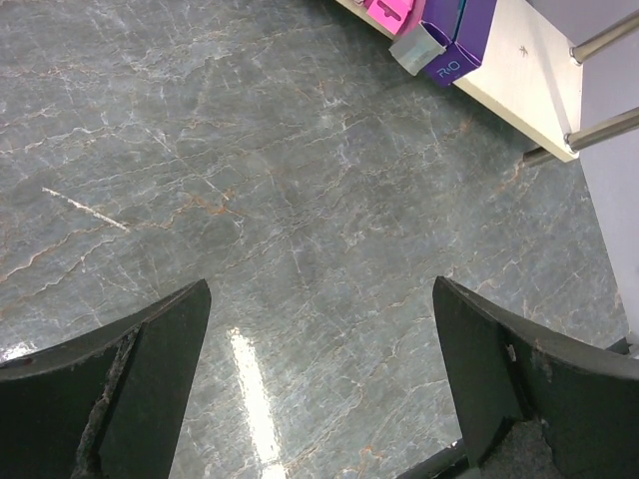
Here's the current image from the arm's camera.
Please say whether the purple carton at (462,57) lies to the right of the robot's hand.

yes

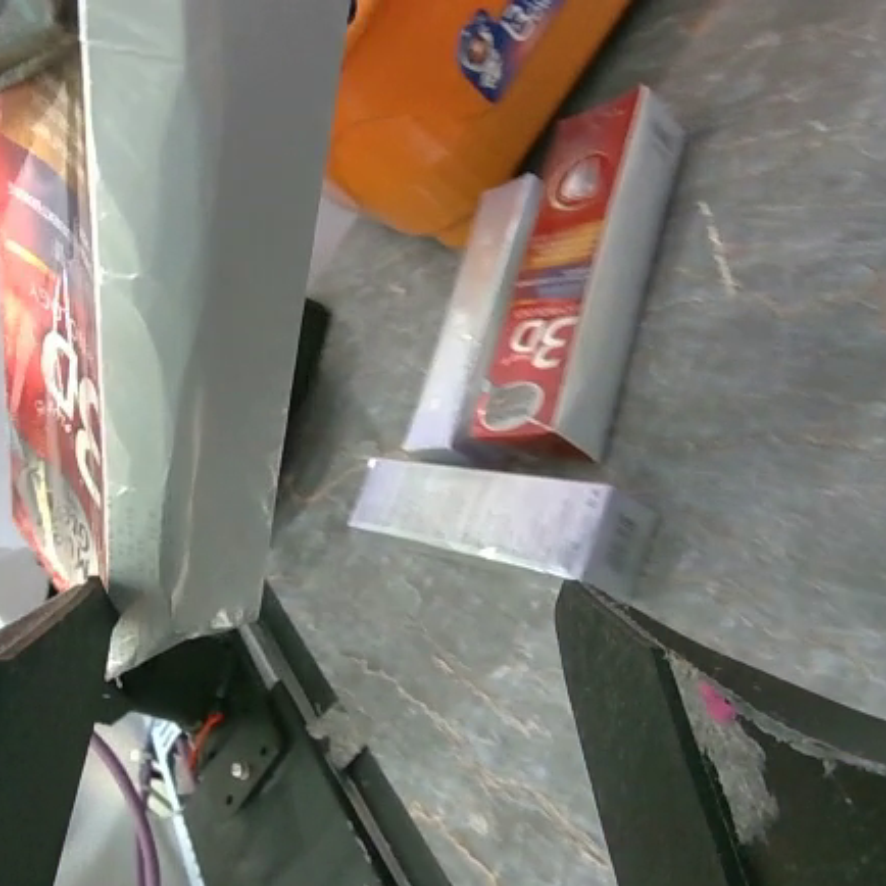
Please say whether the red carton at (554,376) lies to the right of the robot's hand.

yes

